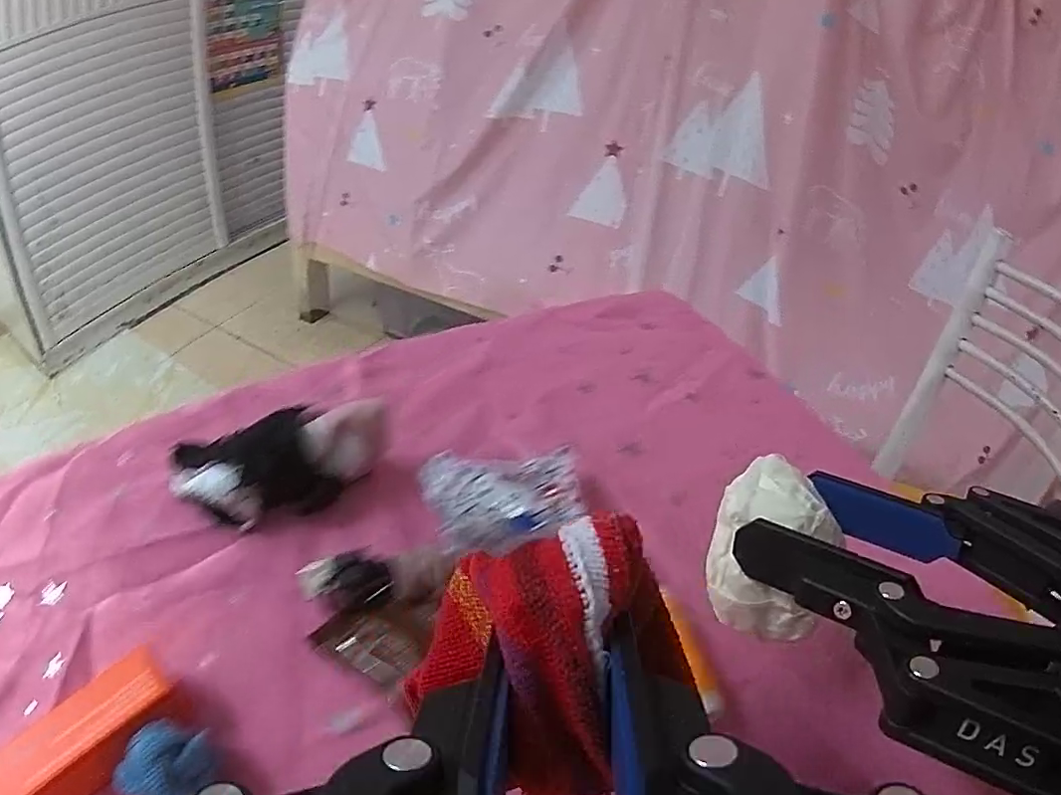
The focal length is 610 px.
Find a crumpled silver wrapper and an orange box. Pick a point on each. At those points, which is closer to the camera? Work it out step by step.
Crumpled silver wrapper: at (507, 492), depth ≈ 23.3 cm
Orange box: at (79, 740), depth ≈ 14.2 cm
Depths: 14.2 < 23.3
Answer: orange box
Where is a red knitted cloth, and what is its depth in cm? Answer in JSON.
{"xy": [546, 636], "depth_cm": 10.3}
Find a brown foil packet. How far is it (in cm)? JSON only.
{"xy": [372, 641], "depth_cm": 20.2}
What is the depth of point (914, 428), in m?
0.652
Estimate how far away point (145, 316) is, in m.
1.611
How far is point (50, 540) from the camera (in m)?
0.216
